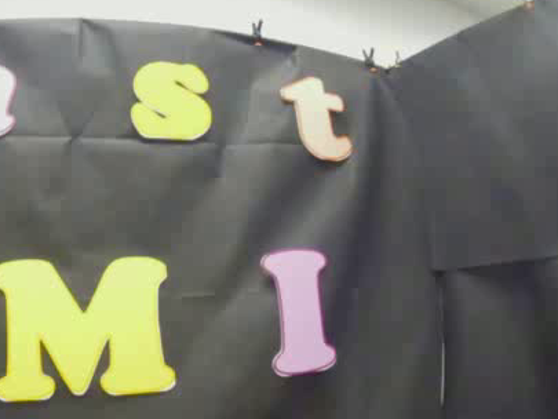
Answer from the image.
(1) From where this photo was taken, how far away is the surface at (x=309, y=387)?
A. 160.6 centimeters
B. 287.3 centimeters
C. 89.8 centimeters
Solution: C
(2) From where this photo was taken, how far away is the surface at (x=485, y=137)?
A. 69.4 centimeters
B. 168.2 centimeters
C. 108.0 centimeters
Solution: C
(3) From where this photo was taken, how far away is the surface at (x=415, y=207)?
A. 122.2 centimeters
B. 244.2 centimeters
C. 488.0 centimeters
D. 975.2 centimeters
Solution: A
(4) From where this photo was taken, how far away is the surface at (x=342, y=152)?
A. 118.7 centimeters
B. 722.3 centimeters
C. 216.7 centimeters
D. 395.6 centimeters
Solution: A
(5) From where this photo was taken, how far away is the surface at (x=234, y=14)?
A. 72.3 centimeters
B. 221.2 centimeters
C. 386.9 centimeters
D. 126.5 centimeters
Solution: D
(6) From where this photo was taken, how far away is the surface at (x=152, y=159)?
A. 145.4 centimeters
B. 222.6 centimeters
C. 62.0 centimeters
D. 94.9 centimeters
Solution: D
